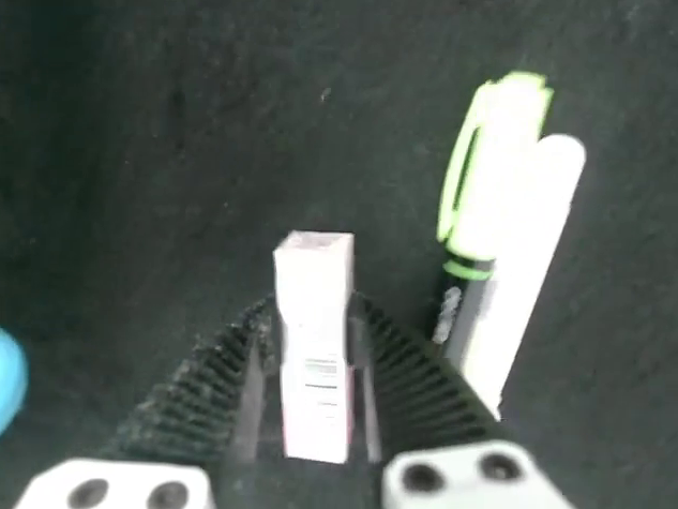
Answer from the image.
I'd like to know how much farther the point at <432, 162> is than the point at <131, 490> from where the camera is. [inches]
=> 1.9 inches
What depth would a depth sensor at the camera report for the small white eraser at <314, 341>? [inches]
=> 4.9 inches
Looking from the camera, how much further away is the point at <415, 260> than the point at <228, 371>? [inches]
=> 1.1 inches
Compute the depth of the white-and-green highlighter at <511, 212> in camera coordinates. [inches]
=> 4.8 inches
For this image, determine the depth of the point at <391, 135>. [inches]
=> 4.7 inches
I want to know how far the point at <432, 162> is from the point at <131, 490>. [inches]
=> 3.7 inches
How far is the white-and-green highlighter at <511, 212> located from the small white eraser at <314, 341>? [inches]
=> 2.3 inches
